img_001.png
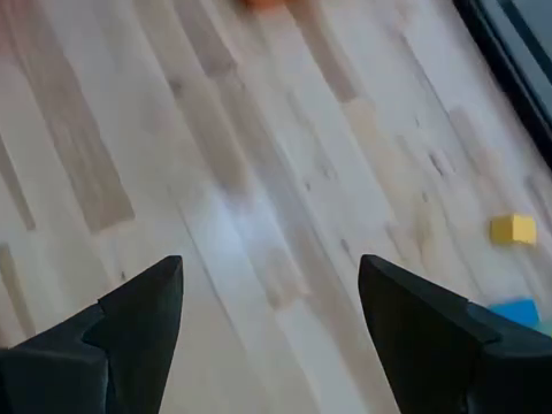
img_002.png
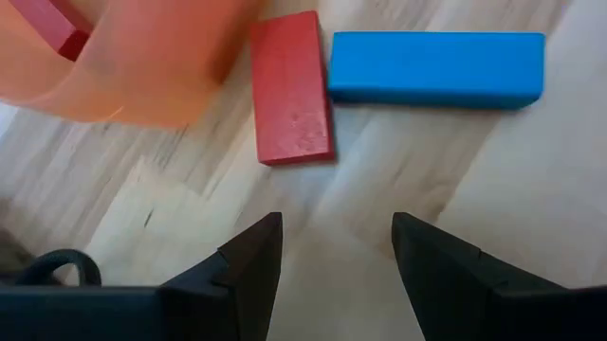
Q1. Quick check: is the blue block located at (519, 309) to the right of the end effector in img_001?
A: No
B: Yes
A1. B

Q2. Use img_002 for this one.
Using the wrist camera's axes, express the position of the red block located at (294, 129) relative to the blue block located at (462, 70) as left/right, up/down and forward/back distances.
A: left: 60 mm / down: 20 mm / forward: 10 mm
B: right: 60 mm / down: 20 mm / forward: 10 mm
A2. A

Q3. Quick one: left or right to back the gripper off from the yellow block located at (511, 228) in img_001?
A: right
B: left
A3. B

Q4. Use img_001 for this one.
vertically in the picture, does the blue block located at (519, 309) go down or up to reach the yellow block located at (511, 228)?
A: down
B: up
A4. B

